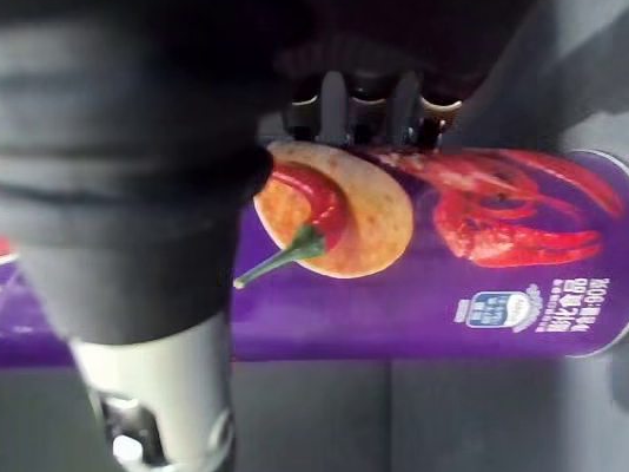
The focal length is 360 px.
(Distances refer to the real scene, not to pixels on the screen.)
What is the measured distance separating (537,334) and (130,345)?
0.097 meters

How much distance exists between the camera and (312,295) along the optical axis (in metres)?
0.080

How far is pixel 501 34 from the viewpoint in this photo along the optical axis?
0.074 m

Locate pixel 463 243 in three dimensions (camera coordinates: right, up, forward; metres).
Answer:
(0.035, -0.002, 0.085)

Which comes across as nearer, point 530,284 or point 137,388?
point 137,388

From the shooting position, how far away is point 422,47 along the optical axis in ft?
0.245

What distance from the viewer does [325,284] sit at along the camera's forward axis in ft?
0.261

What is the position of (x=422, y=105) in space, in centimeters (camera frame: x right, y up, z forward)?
(3.3, 4.0, 11.2)

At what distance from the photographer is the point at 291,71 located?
7.8cm

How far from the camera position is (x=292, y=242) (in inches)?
3.08

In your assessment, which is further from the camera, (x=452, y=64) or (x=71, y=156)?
(x=452, y=64)

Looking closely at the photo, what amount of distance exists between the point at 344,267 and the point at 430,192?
1.08 inches

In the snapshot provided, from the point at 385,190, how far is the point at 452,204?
16 mm

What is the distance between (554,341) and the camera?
0.323 feet

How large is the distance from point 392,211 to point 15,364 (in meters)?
0.094

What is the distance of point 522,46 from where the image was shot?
0.155 meters

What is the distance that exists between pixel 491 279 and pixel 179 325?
7.0cm

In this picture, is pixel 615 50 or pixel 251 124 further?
pixel 615 50

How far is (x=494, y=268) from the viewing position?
86mm

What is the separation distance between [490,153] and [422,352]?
5.6 centimetres

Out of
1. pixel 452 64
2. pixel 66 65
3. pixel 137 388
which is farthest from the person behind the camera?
pixel 452 64

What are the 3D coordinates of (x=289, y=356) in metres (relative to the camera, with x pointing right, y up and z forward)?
(-0.006, -0.030, 0.088)

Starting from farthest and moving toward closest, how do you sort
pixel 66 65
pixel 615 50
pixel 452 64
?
pixel 615 50
pixel 452 64
pixel 66 65
